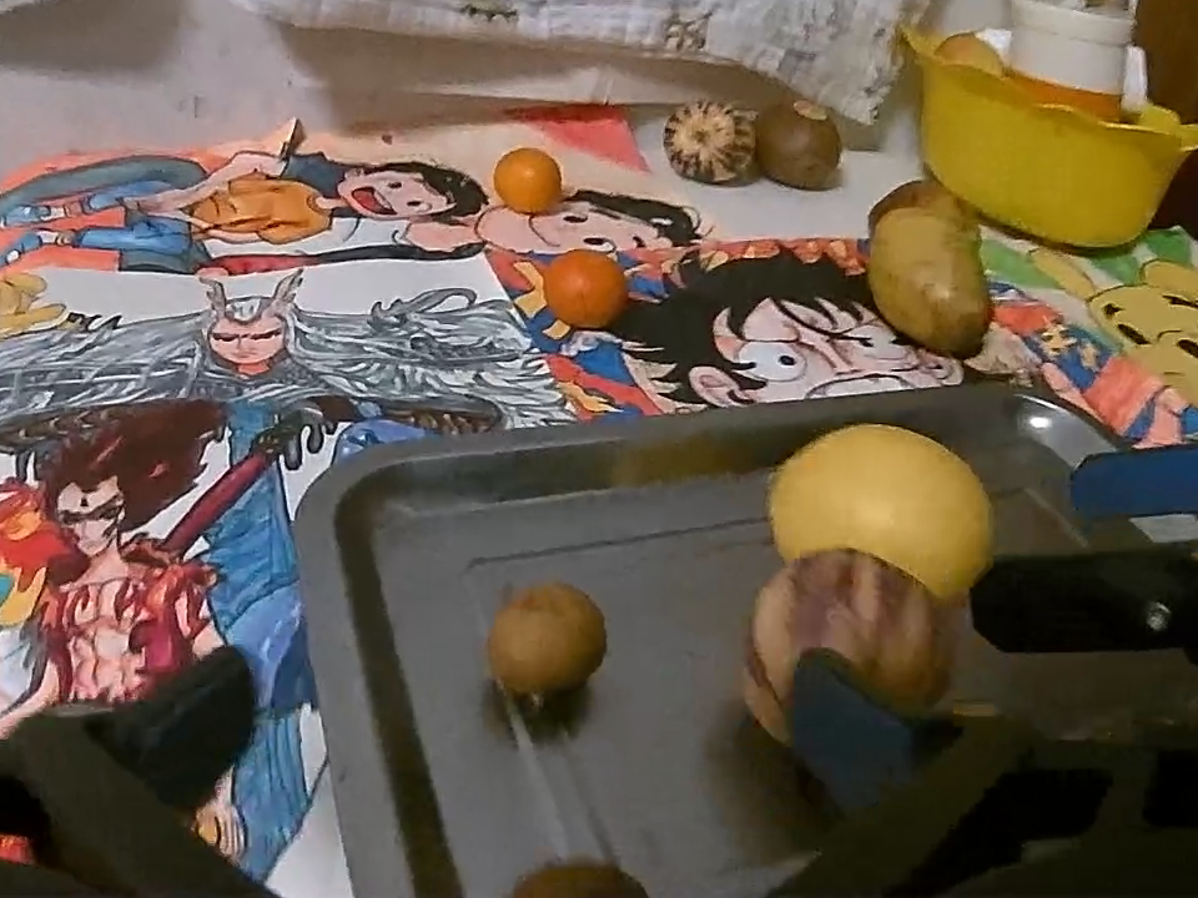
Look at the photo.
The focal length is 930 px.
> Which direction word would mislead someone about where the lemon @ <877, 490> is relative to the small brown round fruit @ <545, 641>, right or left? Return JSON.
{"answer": "left"}
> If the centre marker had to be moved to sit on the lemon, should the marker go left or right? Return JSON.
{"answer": "right"}
